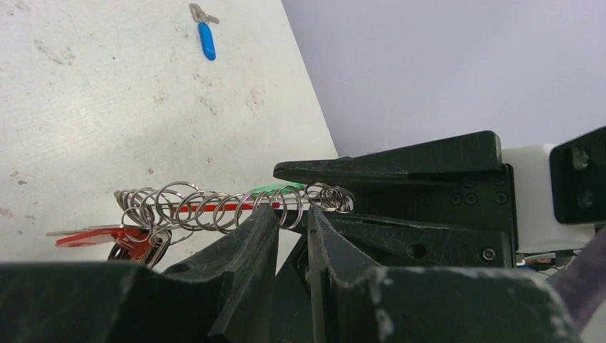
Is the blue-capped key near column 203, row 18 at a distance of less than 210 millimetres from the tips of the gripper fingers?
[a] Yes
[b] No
[b] No
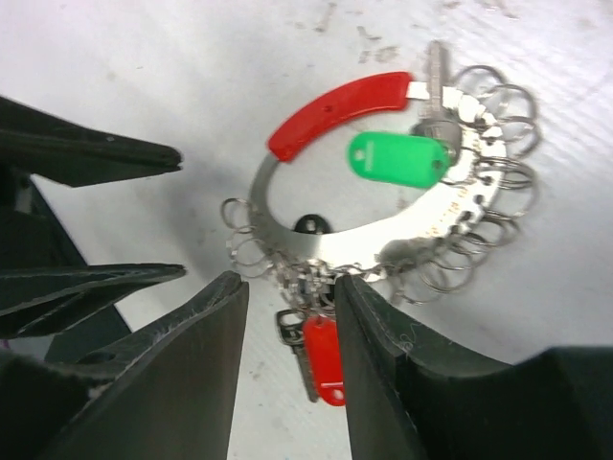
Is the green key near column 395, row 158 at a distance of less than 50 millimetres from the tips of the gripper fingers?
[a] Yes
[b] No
[b] No
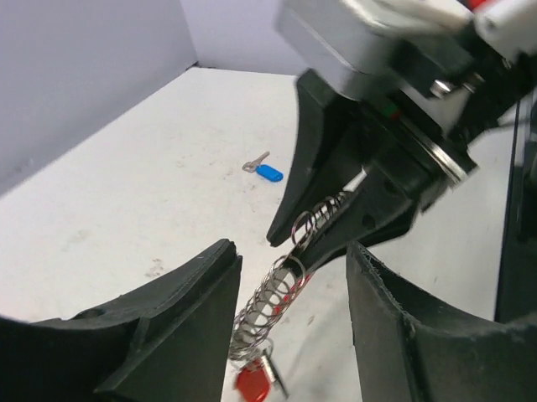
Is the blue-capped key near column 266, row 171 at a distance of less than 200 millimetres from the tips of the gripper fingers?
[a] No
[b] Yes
[a] No
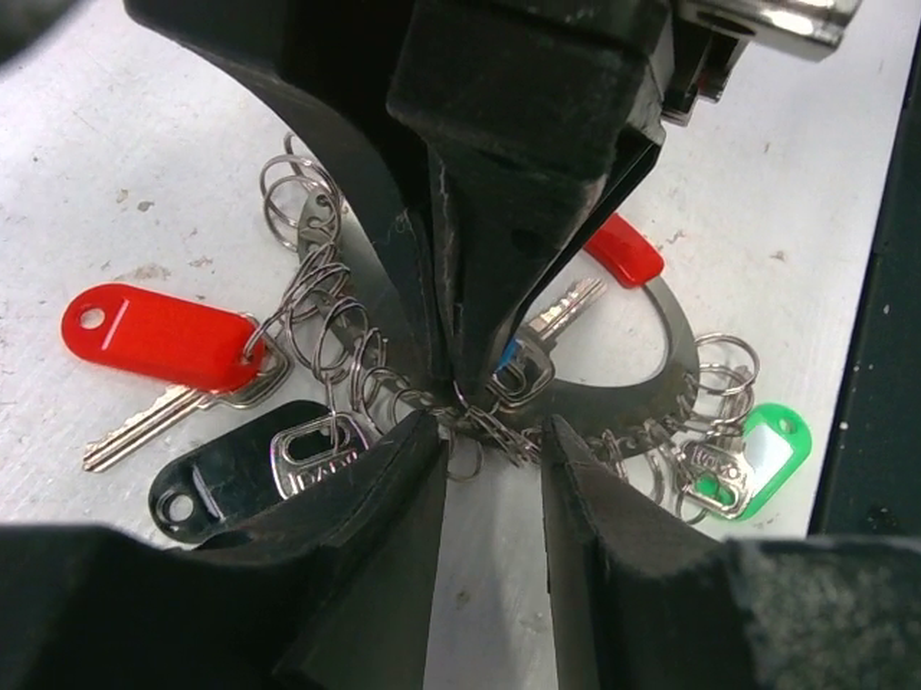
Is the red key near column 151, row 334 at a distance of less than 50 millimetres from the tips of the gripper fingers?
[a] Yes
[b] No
[b] No
